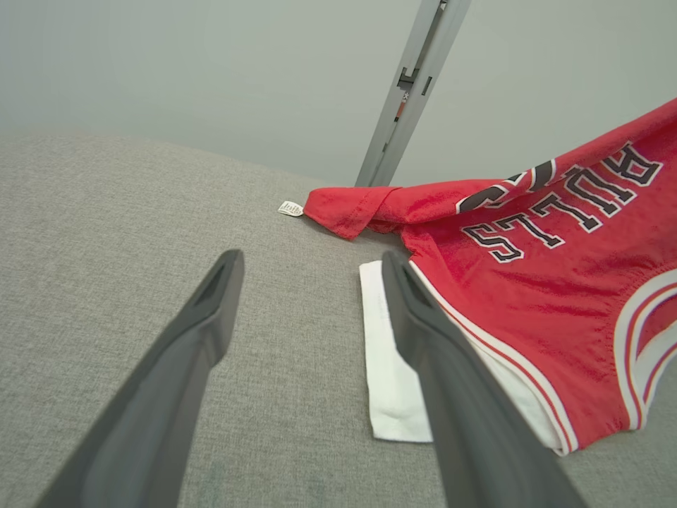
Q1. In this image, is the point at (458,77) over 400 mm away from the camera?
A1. Yep.

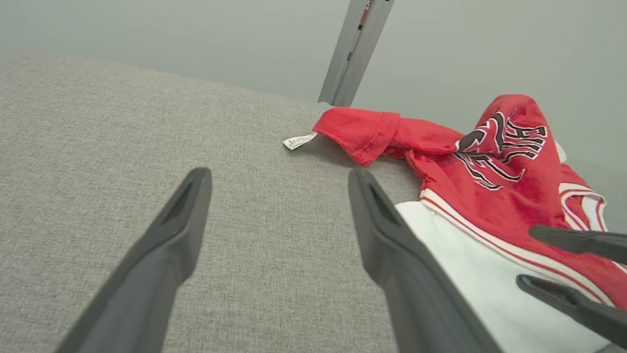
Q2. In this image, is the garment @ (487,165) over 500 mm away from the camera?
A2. Nope.

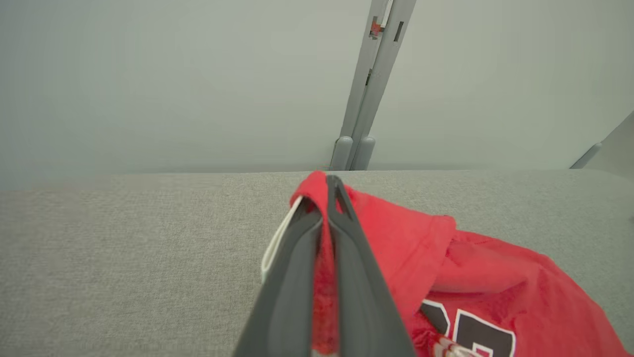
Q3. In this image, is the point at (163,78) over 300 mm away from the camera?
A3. Yep.

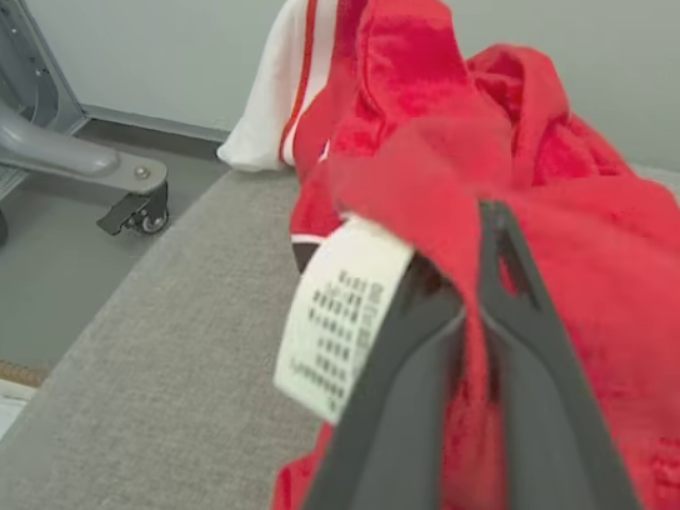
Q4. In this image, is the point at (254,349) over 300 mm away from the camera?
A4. Nope.

